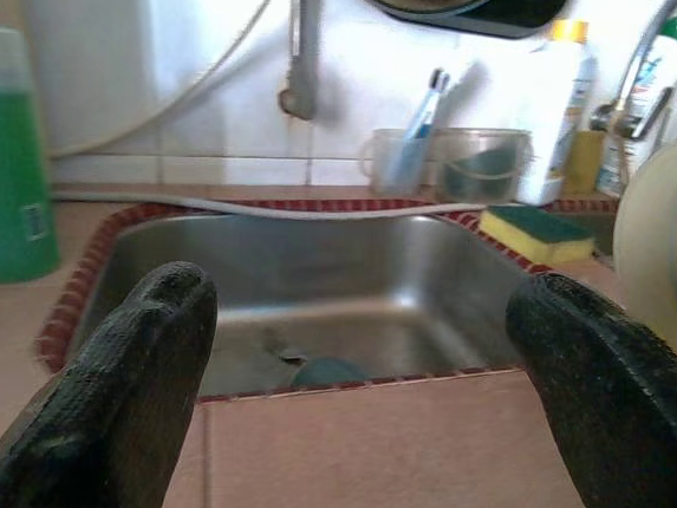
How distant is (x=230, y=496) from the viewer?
199mm

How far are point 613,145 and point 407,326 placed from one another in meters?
0.41

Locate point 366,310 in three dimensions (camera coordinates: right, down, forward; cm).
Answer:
(3.7, 7.4, 63.0)

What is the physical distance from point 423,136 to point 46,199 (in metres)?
0.41

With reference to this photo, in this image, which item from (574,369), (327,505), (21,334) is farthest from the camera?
(21,334)

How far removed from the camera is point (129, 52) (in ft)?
1.71

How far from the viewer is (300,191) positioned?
24.14 inches

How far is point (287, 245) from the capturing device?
0.57 metres

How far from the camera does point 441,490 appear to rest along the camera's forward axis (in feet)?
0.70

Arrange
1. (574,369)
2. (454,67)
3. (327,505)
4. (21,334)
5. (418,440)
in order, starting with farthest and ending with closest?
(454,67), (21,334), (418,440), (327,505), (574,369)

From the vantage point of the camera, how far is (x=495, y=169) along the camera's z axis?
574 mm

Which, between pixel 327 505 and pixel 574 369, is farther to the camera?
pixel 327 505

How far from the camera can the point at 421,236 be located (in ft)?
1.96

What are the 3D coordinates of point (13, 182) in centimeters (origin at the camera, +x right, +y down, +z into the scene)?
(-22.1, -4.9, 31.9)

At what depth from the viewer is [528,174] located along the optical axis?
24.60 inches

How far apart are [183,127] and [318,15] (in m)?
0.20

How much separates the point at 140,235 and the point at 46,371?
244mm

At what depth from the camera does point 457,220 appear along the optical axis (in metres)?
0.58

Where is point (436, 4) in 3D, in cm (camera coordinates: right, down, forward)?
(11.0, -28.1, 53.8)

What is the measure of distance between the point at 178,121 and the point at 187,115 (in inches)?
0.48

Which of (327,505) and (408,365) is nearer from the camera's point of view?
(327,505)

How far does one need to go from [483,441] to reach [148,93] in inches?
19.77

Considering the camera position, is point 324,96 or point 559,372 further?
point 324,96
